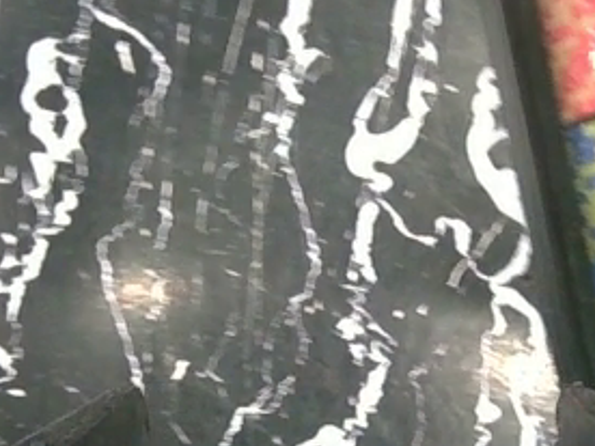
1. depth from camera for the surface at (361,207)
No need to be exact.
0.28 m
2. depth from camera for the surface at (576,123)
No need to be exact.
0.22 m
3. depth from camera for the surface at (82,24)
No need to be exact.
0.32 m
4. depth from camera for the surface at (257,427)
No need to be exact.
0.30 m
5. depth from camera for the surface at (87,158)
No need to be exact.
0.32 m
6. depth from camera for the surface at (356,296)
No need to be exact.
0.28 m
